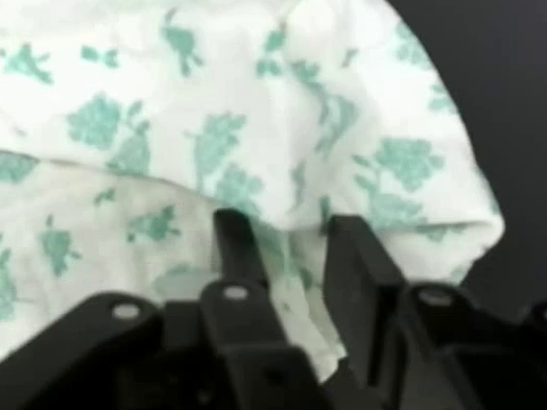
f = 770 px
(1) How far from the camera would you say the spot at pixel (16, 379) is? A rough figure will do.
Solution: Its depth is about 0.10 m.
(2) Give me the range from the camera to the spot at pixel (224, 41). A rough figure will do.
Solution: 0.17 m from the camera.
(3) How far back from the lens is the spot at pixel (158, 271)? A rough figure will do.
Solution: 0.17 m or so.
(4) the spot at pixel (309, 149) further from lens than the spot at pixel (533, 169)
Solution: No
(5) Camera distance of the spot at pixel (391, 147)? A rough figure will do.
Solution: Somewhere near 0.18 m.
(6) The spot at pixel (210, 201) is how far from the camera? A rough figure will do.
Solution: The depth is 0.18 m.
